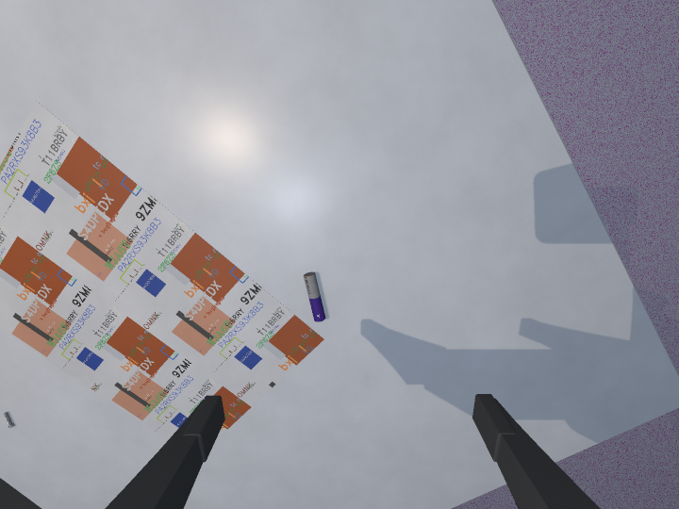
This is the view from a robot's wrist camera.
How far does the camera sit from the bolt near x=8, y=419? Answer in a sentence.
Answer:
From the lens, the bolt near x=8, y=419 is about 320 mm away.
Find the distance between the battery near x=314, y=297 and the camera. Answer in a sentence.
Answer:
The battery near x=314, y=297 appears at a camera distance of 259 mm.
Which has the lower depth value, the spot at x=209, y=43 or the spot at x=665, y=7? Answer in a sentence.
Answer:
In the depth comparison of the spot at x=209, y=43 and the spot at x=665, y=7, the closer one is the spot at x=209, y=43.
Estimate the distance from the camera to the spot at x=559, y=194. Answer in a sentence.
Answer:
The depth at the spot at x=559, y=194 is 238 mm.
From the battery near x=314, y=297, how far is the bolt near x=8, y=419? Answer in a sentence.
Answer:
The distance separating the battery near x=314, y=297 and the bolt near x=8, y=419 is roughly 362 mm.
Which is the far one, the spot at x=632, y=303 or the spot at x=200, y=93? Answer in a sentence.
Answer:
Measured from the camera, the farther of the spot at x=632, y=303 and the spot at x=200, y=93 is the spot at x=632, y=303.
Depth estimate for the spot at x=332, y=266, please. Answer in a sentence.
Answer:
From the lens, the spot at x=332, y=266 is about 261 mm away.
